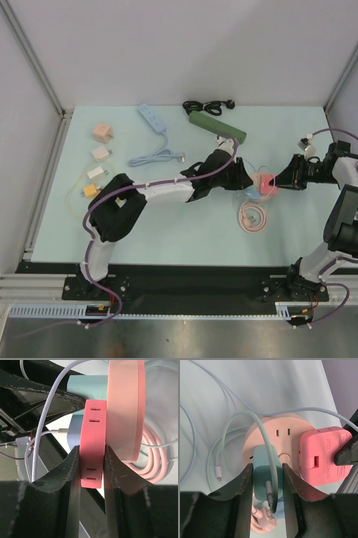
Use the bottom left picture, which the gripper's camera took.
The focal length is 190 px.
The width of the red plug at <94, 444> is 1.8 cm.
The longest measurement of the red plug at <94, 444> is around 7.2 cm.
